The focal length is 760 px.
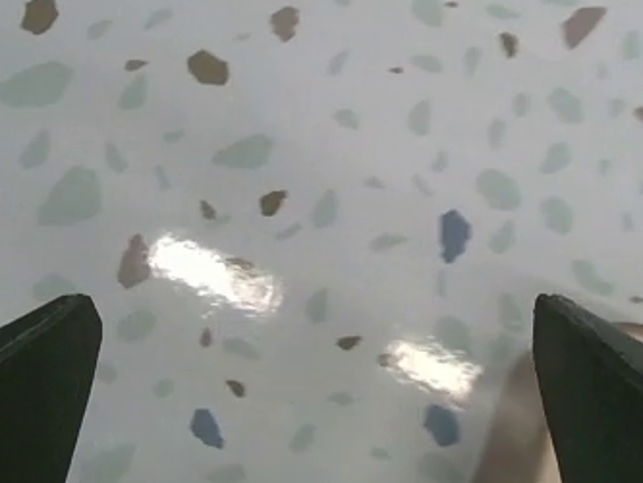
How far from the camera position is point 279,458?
0.277 metres

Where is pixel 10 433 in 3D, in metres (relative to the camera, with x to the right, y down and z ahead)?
(-0.046, 0.028, 0.114)

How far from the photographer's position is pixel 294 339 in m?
0.288

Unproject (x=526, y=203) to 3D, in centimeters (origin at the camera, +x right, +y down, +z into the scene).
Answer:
(8.4, -1.6, 30.5)

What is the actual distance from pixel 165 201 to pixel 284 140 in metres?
0.054

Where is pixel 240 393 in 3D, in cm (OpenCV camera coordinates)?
(-3.0, 5.5, 28.3)

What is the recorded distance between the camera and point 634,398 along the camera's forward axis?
99 millimetres

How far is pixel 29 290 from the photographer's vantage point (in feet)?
0.948

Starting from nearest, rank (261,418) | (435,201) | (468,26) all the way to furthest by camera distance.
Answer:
(261,418), (435,201), (468,26)

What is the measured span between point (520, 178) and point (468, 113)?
1.39 inches

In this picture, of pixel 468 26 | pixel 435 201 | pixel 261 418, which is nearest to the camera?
pixel 261 418

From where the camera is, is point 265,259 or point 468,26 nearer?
point 265,259

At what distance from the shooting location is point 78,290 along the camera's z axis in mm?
290

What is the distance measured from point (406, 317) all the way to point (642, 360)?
0.185m

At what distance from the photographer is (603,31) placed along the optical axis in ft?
1.070

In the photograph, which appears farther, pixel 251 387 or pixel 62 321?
pixel 251 387

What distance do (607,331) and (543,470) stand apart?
4.38 inches

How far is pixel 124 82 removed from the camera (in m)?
0.311

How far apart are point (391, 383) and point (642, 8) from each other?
0.204 meters

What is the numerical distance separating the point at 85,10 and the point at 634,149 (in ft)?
0.792

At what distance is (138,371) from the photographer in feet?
0.929

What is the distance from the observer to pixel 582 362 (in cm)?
12.0

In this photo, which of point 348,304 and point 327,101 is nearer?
point 348,304
